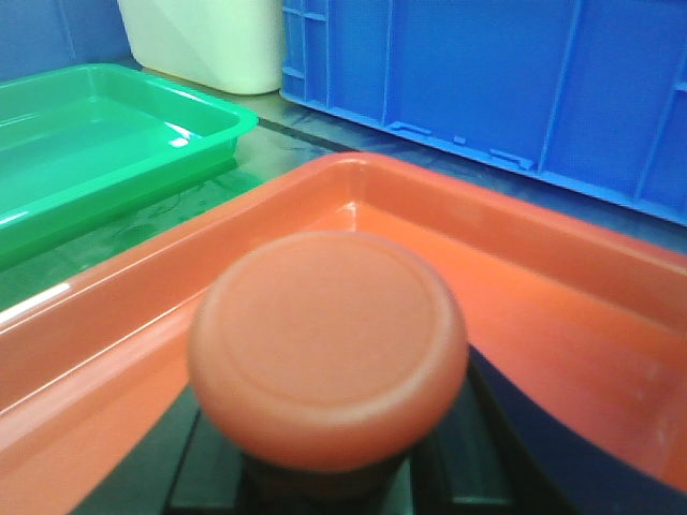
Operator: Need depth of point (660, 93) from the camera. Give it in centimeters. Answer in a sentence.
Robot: The distance between the lens and point (660, 93) is 31.7cm.
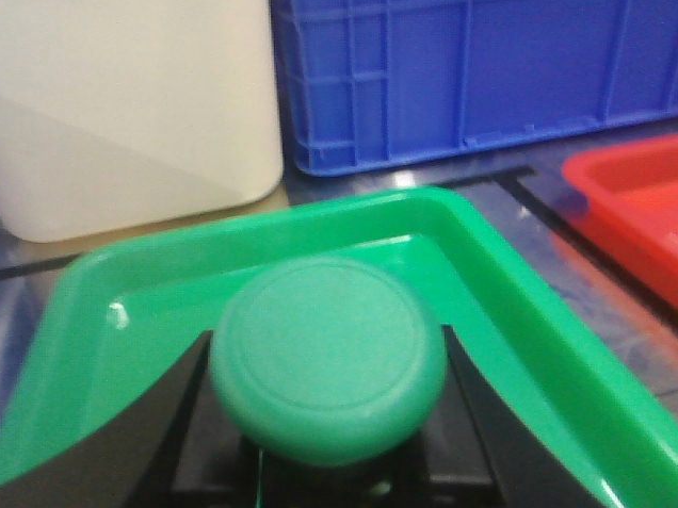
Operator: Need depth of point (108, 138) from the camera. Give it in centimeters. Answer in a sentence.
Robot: The distance between the lens and point (108, 138) is 36.1cm.
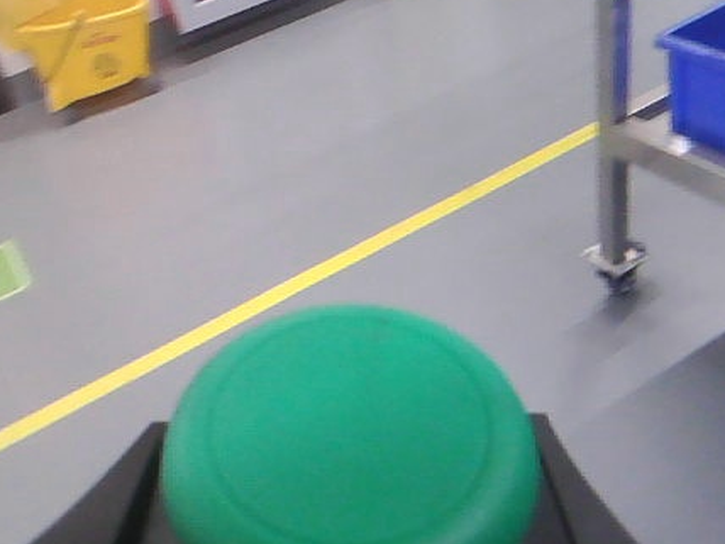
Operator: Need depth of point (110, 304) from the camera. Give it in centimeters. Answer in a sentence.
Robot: The distance between the lens and point (110, 304) is 195.9cm.
